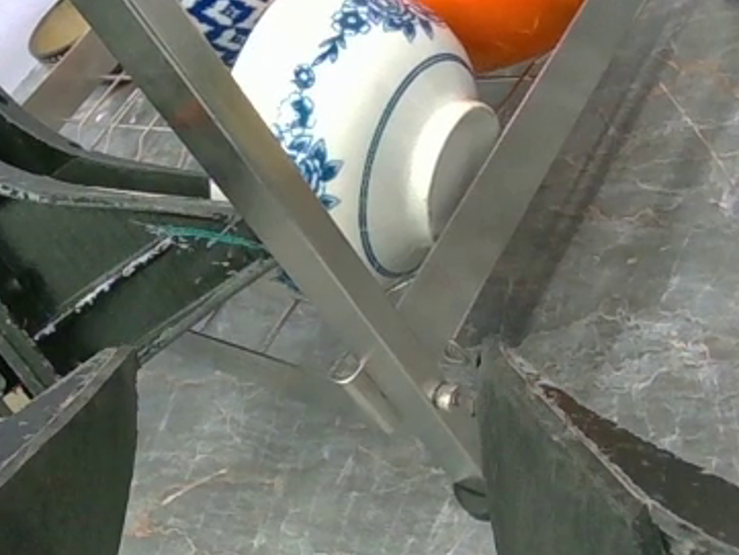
1. For the spot at pixel (119, 285) and the spot at pixel (60, 15), which is farther from the camera?
(a) the spot at pixel (60, 15) (b) the spot at pixel (119, 285)
a
2. ok so the spot at pixel (103, 480) and the spot at pixel (666, 21), which one is further away from the camera in this shot
(a) the spot at pixel (666, 21) (b) the spot at pixel (103, 480)
a
3. Please tell me the depth of the spot at pixel (531, 396) as seen from the camera.
(a) 0.245 m (b) 0.117 m
b
4. Quick one: depth of the spot at pixel (457, 422)?
(a) 0.126 m (b) 0.264 m
b
